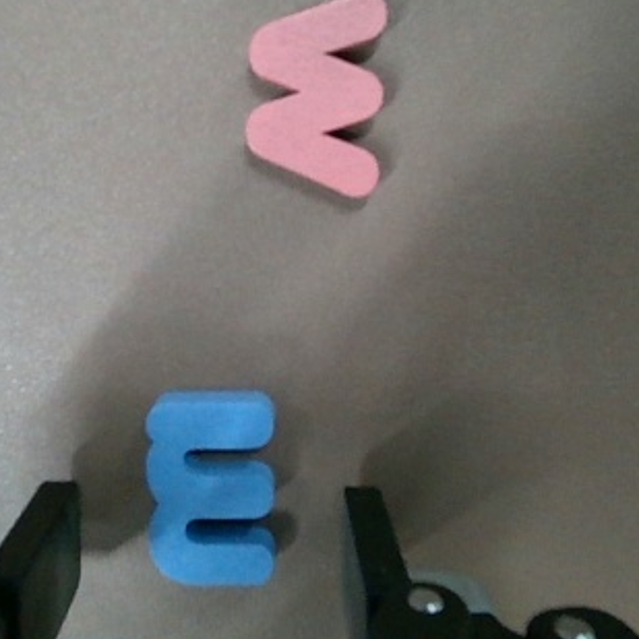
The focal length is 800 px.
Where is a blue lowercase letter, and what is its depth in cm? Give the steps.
Pixel: (211, 487)
Edges: (210, 391), (210, 586)
Span in the image = 586 - 391 = 195 px
Physical span ~ 3.8 cm
Distance from the camera = focal length * physical span / span in the image = 800 * 3.8 / 195 = 15.6 cm
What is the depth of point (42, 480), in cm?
16.0
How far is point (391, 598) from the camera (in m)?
0.117
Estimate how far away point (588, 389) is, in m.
0.154
